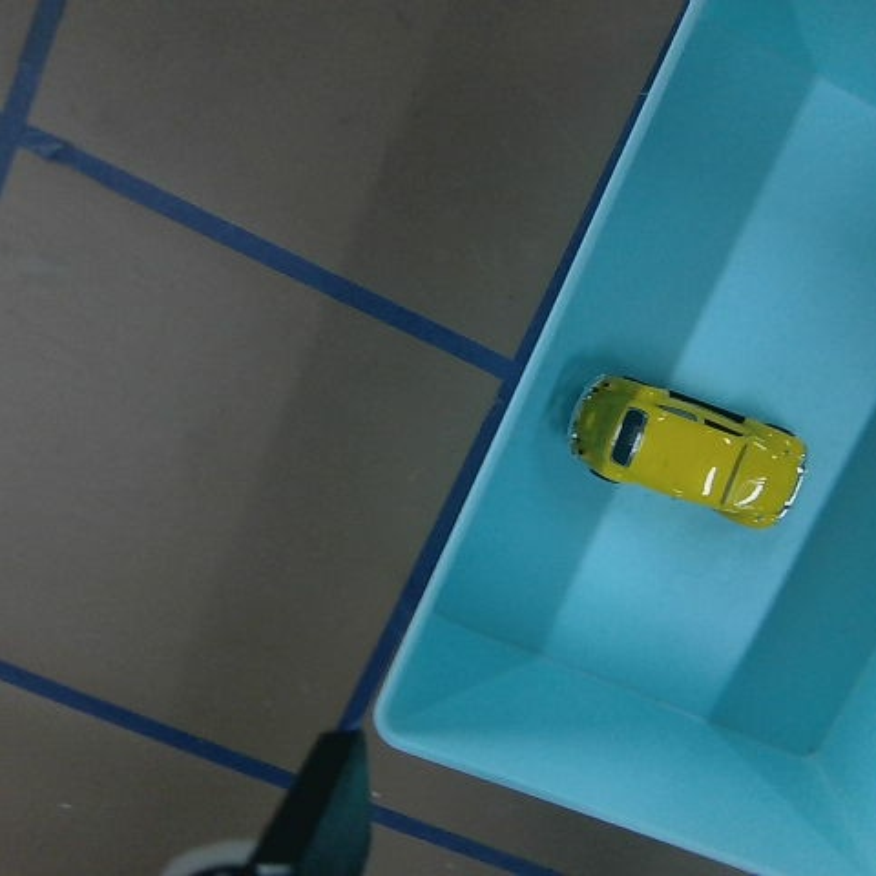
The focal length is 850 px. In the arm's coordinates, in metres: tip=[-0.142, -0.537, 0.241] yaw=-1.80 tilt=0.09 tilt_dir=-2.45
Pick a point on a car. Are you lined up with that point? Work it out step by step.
Car: pixel (668, 442)
Spot straight below the gripper: (546, 476)
Error right in the picture ≈ 0.052 m
Error up in the picture ≈ 0.021 m
Picture right, in the arm's axes = (cos(yaw), sin(yaw)) = (cos(-1.80), sin(-1.80)) = (-0.227, -0.974)
Picture up, in the arm's axes = (-sin(yaw), cos(yaw)) = (0.974, -0.227)
Move = error right × picture right + error up × picture up = 0.052 × (-0.227, -0.974) + 0.021 × (0.974, -0.227) = (0.009, -0.055) m
Goal = tip + move = (-0.142, -0.537) + (0.009, -0.055) = (-0.133, -0.592) m
Length of the move = √(0.009² + (-0.055)²) = 0.056 m
Lined up (within 0.02 m)? 0.056 ≥ 0.02, so no
